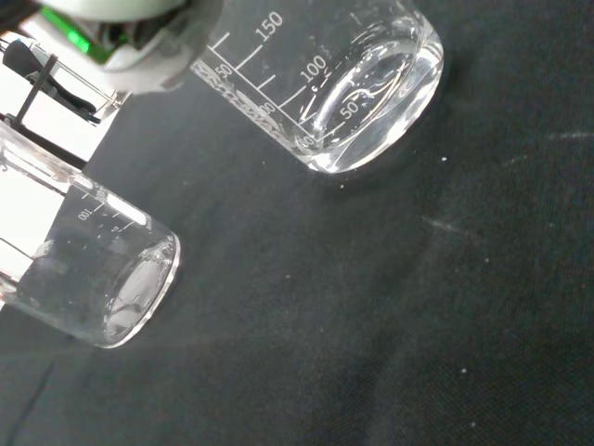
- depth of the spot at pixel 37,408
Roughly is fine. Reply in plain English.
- I'd estimate 0.29 meters.
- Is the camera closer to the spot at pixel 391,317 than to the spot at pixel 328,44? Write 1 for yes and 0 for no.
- 1
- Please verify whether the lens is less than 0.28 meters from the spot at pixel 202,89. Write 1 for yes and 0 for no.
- 0
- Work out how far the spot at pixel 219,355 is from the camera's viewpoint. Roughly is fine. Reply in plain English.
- About 0.19 meters.
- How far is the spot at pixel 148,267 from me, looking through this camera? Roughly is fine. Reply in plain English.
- The depth is 0.26 meters.
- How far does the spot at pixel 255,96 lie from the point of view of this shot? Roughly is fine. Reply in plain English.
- About 0.17 meters from the camera.
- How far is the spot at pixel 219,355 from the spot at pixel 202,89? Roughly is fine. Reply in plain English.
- It's about 0.26 meters.
